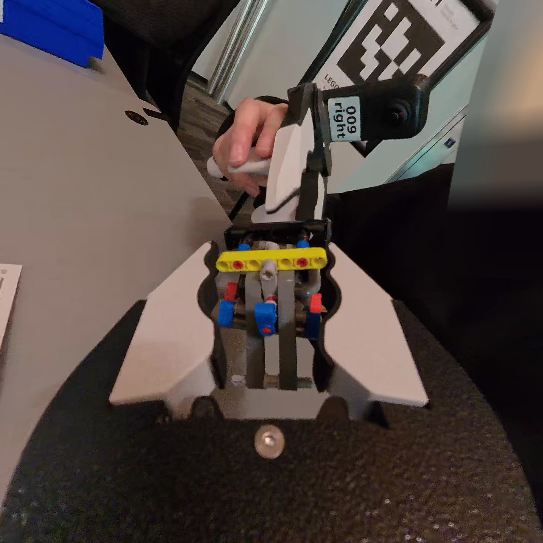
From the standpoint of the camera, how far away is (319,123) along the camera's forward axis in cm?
20.3

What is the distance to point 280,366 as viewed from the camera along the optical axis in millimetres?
125

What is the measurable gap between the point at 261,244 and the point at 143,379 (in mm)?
88

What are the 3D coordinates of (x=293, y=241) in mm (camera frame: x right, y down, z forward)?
(13, -17, 141)

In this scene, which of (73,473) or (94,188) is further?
(94,188)

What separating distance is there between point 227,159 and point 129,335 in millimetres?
196

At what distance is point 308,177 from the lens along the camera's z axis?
0.209 m

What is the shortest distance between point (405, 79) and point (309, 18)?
3.456 meters

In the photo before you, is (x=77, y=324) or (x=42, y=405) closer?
(x=42, y=405)

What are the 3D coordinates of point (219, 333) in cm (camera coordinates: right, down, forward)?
(-1.7, 2.0, 8.0)

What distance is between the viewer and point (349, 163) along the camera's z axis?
2.480 metres

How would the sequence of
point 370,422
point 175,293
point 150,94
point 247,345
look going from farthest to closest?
point 150,94 > point 247,345 > point 175,293 > point 370,422

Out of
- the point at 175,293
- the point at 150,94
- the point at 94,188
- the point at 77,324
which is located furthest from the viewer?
the point at 150,94

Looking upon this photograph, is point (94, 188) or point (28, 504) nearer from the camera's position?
point (28, 504)

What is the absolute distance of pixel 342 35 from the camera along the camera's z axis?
1.790 feet

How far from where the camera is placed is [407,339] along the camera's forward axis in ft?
0.253

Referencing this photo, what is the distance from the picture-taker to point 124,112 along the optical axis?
15.70 inches

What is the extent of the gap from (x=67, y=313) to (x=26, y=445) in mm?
82

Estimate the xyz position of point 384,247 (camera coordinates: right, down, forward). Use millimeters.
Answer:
(168, -36, 369)

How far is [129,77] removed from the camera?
768 millimetres

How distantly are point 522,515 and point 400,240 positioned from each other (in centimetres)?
34.9

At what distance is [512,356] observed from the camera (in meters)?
0.244

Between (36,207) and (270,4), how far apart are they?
401.7 cm
